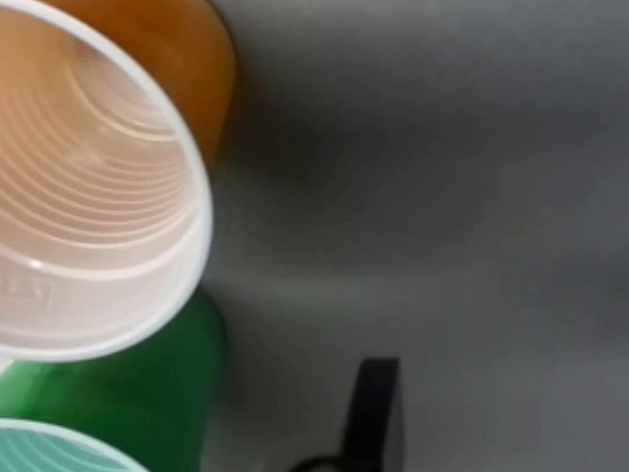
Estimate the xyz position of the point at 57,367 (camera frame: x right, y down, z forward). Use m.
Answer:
(-0.078, 0.041, 0.281)

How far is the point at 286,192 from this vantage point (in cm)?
33.6

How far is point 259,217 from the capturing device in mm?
342

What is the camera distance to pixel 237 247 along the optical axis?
13.74 inches

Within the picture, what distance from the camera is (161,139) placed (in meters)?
0.32

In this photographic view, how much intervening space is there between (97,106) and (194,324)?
86 millimetres

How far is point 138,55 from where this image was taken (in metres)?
0.20

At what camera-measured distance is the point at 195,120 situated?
218 mm

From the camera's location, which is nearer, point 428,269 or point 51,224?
point 51,224

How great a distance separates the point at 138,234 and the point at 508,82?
13.9 centimetres

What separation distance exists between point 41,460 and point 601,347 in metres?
0.23

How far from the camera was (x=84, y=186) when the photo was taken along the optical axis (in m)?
0.29

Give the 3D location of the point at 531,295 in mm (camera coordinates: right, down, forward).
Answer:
(90, 24, 344)

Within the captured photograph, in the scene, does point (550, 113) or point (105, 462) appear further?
point (105, 462)

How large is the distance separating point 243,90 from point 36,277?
0.10 meters

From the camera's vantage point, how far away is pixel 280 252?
348 millimetres

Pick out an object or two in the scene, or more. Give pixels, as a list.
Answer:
- orange cup [182, 56]

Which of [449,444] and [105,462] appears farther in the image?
[449,444]
